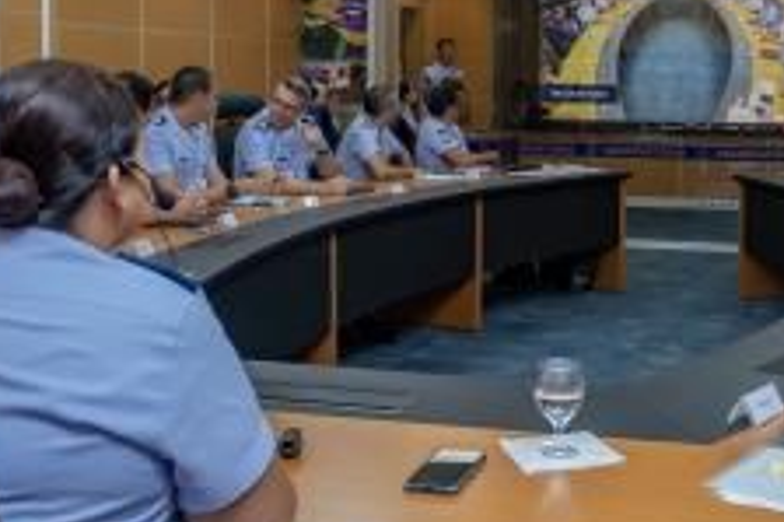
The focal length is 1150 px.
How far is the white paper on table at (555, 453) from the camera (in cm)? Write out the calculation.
Edge pixels: (508, 458), (619, 450)
Actual span parallel to the image plane ≈ 17.3 cm
Apparent span = sqrt((619 - 508)^2 + (458 - 450)^2) = 111 px
Distance = focal length * actual span / apparent span = 1150 * 17.3 / 111 = 179.2 cm
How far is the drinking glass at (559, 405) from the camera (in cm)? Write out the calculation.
Edge pixels: (560, 356), (560, 443)
Actual span parallel to the image plane ≈ 14.5 cm
Apparent span = 443 - 356 = 87 px
Distance = focal length * actual span / apparent span = 1150 * 14.5 / 87 = 191.7 cm
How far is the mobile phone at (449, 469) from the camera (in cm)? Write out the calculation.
Edge pixels: (404, 492), (484, 454)
Actual span parallel to the image plane ≈ 13.0 cm
Apparent span = sqrt((484 - 404)^2 + (492 - 454)^2) = 89 px
Distance = focal length * actual span / apparent span = 1150 * 13.0 / 89 = 168.0 cm
